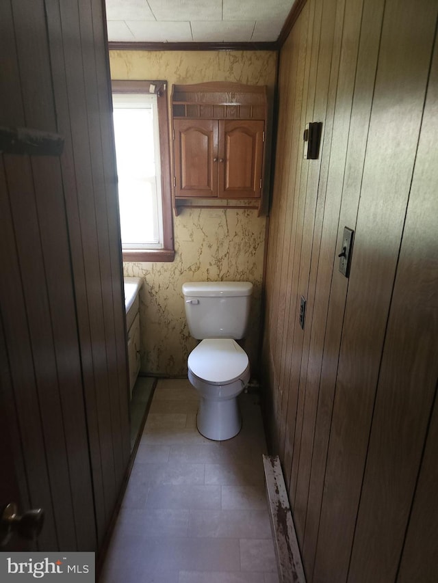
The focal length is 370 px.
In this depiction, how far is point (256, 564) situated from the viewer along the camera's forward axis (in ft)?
4.97

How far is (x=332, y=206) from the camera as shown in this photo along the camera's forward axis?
1.09 meters

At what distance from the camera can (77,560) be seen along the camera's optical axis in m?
1.19

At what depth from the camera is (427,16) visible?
0.59 m

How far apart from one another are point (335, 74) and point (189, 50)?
1.41 metres

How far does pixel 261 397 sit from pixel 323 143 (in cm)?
184

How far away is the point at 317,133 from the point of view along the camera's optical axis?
1.23 meters

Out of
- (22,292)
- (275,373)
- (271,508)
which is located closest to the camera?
(22,292)

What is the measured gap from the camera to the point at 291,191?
1693 mm

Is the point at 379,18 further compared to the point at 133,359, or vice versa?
the point at 133,359

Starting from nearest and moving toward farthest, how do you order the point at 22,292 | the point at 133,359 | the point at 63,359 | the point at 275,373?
1. the point at 22,292
2. the point at 63,359
3. the point at 275,373
4. the point at 133,359

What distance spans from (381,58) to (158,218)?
6.21 feet

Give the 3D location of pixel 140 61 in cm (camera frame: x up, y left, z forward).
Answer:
(135, 46, 215)

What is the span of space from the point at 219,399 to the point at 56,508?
1130mm

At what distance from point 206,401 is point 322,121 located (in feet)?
5.26

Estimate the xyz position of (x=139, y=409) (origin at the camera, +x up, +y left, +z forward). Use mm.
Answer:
(-783, 530, 2447)

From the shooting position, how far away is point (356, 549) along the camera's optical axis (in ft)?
2.75

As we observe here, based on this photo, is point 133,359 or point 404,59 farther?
point 133,359

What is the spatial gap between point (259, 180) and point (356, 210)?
1.40 metres

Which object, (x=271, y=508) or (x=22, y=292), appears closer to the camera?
(x=22, y=292)

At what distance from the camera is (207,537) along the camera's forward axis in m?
1.62

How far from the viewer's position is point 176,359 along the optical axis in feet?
9.07

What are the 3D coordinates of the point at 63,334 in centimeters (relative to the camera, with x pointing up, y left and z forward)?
(-12, 45, 106)
